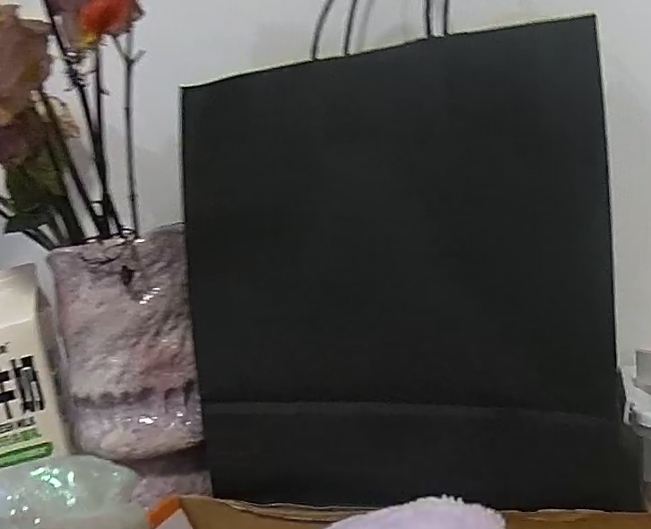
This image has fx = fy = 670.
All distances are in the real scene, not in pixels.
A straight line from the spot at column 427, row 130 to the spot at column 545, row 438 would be 172 millimetres long.
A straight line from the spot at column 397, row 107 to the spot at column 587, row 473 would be 217 millimetres long.
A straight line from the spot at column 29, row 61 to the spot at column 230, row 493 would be 299 millimetres long.
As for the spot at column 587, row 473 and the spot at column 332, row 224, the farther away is the spot at column 332, row 224.
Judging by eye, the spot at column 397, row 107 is 346 millimetres from the camera.
